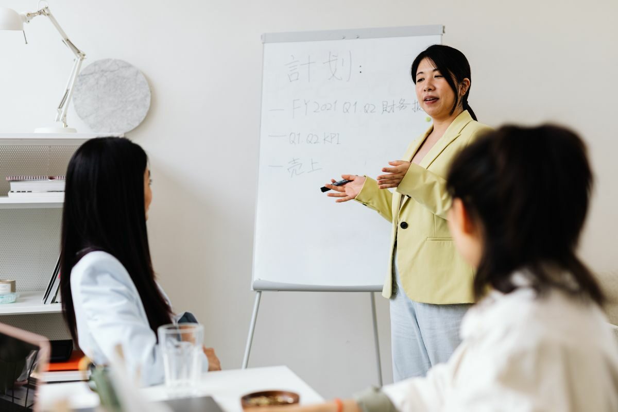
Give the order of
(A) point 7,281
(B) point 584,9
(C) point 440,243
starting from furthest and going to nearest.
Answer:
1. (B) point 584,9
2. (A) point 7,281
3. (C) point 440,243

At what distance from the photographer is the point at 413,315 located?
1.99m

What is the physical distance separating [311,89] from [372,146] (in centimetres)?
35

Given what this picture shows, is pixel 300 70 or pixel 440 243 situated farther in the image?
pixel 300 70

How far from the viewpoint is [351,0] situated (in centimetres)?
275

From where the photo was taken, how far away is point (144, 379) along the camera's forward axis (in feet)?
3.80

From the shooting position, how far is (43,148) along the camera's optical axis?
258cm

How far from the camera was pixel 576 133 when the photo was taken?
82cm

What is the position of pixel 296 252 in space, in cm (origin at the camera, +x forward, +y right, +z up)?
(237, -5, -19)

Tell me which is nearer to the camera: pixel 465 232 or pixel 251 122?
pixel 465 232

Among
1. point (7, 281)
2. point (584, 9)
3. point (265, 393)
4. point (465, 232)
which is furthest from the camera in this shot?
point (584, 9)

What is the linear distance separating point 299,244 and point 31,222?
122 centimetres

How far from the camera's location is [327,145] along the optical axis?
2.39 metres

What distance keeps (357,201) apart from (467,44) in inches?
41.3

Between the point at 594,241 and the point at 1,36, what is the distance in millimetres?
2913

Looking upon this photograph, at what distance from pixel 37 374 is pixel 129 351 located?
24 centimetres

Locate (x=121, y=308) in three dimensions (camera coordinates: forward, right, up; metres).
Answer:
(1.16, -0.37, -0.20)

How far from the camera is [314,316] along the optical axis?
281cm

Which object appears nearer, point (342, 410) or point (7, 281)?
point (342, 410)

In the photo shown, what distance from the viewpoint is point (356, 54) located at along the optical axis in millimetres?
2416

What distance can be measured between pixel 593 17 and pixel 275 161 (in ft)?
5.55

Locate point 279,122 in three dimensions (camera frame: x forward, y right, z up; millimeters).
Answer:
(2424, -121, 346)

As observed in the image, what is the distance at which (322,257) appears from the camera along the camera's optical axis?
2.36m
